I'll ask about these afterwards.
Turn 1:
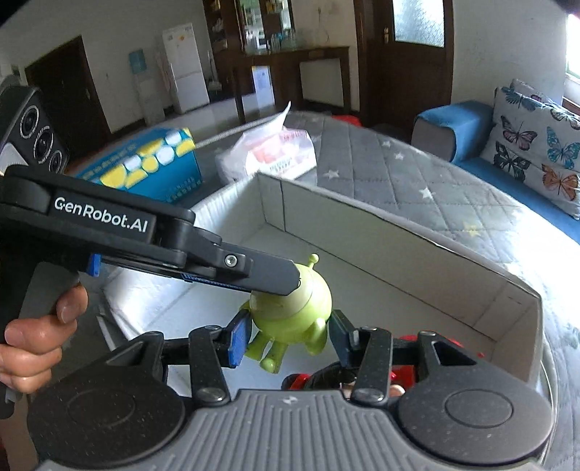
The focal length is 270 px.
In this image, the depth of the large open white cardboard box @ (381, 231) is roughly 20.6 cm.
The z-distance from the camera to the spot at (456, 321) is 19.7 cm.
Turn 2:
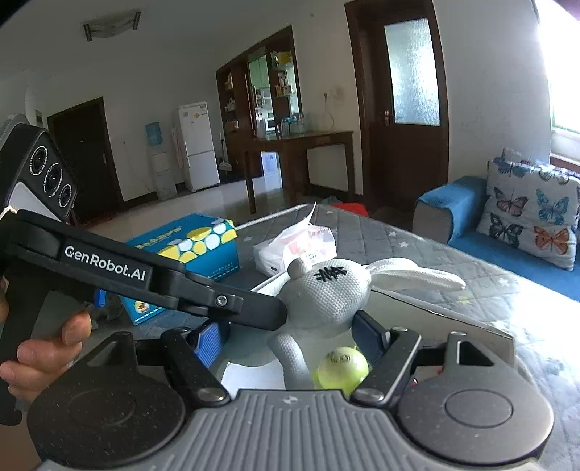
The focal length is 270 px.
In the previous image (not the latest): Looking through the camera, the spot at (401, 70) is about 170.3 cm away.
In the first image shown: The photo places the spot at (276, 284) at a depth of 13.0 cm.
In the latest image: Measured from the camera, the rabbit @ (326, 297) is 13.5 cm away.
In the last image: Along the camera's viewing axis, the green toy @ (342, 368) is 22.7 cm out.
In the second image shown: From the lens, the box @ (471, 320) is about 22.2 cm away.
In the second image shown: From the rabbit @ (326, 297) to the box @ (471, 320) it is 19.4 cm.
